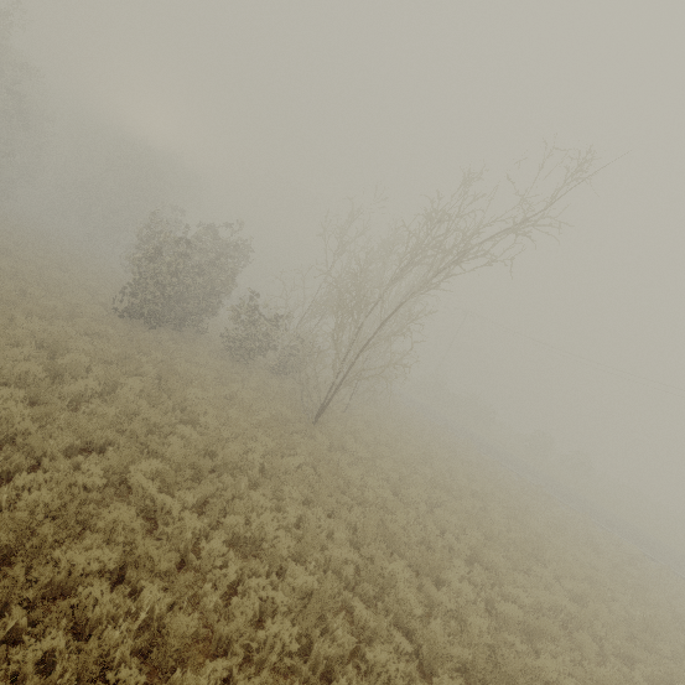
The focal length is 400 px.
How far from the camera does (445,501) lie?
14.7 m

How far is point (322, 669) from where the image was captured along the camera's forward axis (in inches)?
206

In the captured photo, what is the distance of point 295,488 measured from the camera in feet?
32.2

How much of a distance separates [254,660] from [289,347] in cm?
1789

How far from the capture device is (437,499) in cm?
1399

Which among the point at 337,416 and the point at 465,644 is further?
the point at 337,416

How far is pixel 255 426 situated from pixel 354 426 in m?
6.10

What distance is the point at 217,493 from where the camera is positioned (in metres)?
8.13

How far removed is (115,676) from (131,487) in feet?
11.1

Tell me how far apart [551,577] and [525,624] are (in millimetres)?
3767

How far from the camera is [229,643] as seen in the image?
201 inches

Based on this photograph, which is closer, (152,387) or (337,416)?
(152,387)

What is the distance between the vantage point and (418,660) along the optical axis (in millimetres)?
5940

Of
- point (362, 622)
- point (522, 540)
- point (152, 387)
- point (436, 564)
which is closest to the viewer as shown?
point (362, 622)

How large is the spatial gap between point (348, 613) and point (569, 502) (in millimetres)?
22754

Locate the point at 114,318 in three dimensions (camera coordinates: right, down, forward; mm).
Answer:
(-10338, -1043, 17488)

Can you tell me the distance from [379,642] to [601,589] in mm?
10350

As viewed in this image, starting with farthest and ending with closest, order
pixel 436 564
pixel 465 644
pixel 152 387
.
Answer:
pixel 152 387 → pixel 436 564 → pixel 465 644

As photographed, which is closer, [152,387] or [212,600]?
[212,600]

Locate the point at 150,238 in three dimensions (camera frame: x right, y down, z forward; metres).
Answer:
(-11.62, -6.23, 23.65)

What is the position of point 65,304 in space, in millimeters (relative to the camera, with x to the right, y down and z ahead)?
(-12061, -1646, 16692)

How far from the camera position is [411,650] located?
256 inches
